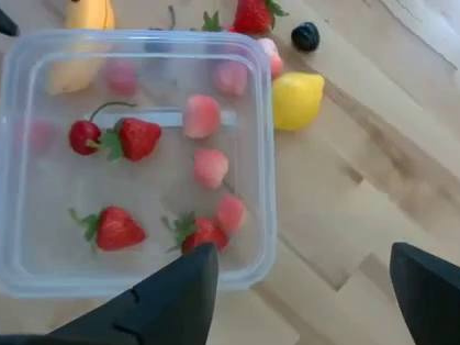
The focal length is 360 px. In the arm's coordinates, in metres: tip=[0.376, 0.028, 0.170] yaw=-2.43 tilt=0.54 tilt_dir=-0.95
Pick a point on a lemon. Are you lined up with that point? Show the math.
Lemon: pixel (298, 87)
Going straight down, the gripper lands at: (282, 260)
Error right in the picture ~ 0.009 m
Error up in the picture ~ 0.132 m
Picture right, in the arm's axes = (cos(yaw), sin(yaw)) = (cos(-2.43), sin(-2.43)) = (-0.757, -0.653)
Picture up, in the arm's axes = (-sin(yaw), cos(yaw)) = (0.653, -0.757)
Move = error right * picture right + error up * picture up = 0.009 * (-0.757, -0.653) + 0.132 * (0.653, -0.757) = (0.079, -0.106) m
New position = tip + move = (0.376, 0.028) + (0.079, -0.106) = (0.455, -0.078) m
Length of the move = sqrt(0.079**2 + (-0.106)**2) = 0.132 m
Lined up (within 0.02 m)? 0.132 >= 0.02, so no
